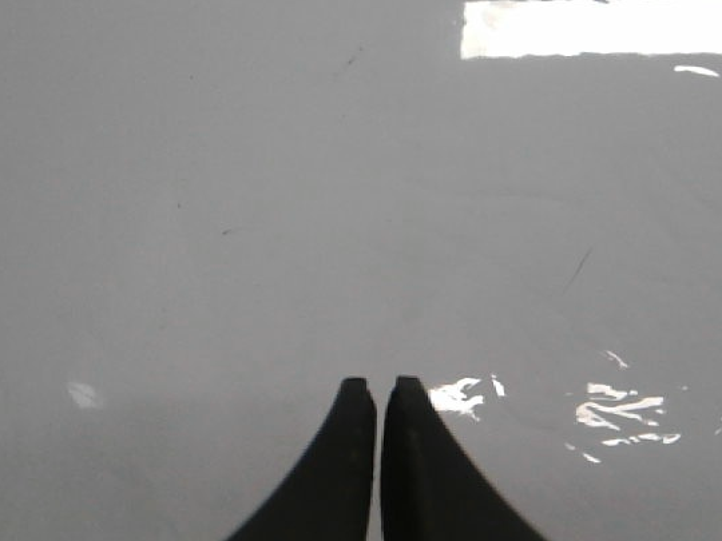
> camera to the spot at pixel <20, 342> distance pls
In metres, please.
The depth is 0.203 metres.
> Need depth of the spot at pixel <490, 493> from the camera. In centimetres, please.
It's about 8.0 centimetres away.
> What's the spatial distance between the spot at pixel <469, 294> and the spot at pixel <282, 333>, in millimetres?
Roughly 58 millimetres.
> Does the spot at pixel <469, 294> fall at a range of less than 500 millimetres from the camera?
Yes
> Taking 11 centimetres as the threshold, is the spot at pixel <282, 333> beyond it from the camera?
Yes
